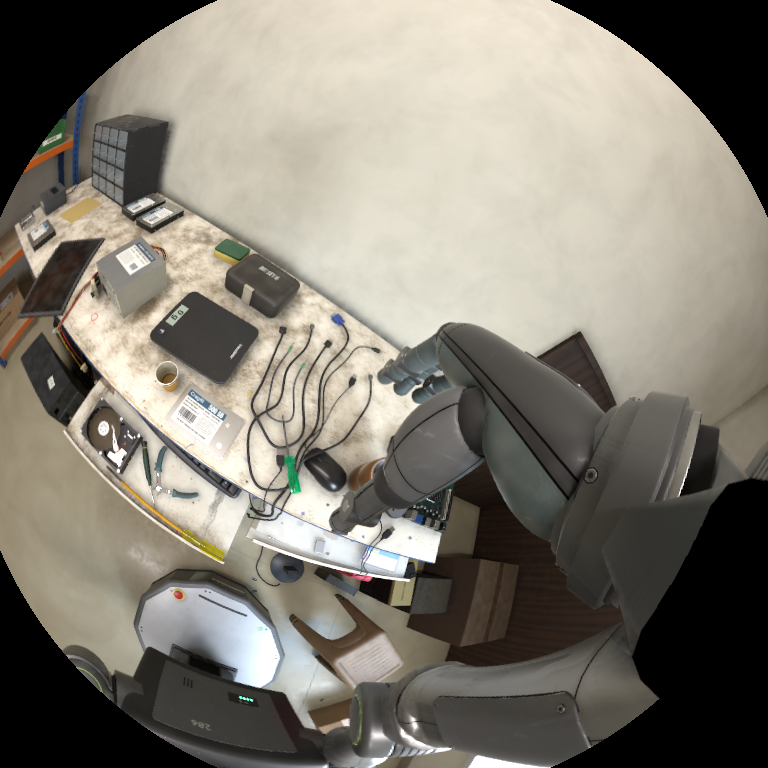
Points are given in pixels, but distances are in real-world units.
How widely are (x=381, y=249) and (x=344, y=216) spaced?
13.1cm

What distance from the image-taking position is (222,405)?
429 millimetres

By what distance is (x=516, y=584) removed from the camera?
1062mm

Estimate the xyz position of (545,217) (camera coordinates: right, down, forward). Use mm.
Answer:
(360, -371, 394)

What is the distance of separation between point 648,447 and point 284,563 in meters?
1.278

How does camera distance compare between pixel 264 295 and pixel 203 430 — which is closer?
pixel 203 430

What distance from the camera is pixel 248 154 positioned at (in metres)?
0.412

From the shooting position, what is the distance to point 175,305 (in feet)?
1.420

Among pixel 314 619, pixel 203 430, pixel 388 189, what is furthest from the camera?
pixel 314 619

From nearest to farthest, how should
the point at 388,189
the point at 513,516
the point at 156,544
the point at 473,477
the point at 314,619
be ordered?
the point at 388,189, the point at 156,544, the point at 314,619, the point at 473,477, the point at 513,516

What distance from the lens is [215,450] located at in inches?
15.15

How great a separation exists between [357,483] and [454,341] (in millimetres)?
429

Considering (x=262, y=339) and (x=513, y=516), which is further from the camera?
(x=513, y=516)

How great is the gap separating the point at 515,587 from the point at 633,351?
146.7 centimetres

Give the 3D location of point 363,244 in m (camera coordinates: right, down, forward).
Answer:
(-0.053, -0.360, 0.582)

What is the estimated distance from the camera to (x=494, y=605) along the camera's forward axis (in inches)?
35.43

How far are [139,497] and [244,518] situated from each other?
72.2 centimetres

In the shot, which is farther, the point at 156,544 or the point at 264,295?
the point at 156,544

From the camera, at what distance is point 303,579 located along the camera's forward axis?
902 millimetres

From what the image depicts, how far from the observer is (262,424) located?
0.464 meters

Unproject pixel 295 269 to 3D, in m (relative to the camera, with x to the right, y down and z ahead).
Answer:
(-0.271, -0.351, 0.686)

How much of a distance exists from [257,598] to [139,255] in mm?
1323

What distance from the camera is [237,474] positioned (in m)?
0.393
